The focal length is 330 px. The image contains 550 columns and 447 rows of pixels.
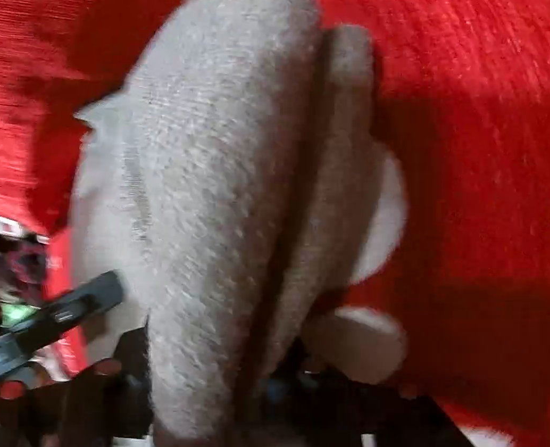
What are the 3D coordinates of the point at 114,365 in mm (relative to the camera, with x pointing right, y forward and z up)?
(-44, 79, -41)

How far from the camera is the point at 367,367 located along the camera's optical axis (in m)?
0.11

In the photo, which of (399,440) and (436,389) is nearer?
(399,440)

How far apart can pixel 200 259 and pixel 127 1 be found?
0.14 metres

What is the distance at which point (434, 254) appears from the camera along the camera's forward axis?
0.327 ft

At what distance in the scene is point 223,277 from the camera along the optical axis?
6.7cm

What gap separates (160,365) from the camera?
0.07m

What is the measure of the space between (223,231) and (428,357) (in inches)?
3.49

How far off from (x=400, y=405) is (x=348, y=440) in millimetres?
23

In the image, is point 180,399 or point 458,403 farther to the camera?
point 458,403

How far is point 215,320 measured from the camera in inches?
2.66

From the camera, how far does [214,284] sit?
0.07 metres

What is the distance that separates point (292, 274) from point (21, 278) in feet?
2.83

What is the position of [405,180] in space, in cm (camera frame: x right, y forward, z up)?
(4.4, 10.3, 1.4)

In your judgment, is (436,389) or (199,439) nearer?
(199,439)

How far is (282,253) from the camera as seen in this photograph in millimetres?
82

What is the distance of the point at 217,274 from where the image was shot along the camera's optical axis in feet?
0.22

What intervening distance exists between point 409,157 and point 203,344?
0.277ft

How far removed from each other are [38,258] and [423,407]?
879 mm

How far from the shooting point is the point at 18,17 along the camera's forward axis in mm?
100

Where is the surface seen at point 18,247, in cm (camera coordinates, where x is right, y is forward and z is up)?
(-65.2, 65.2, -6.5)
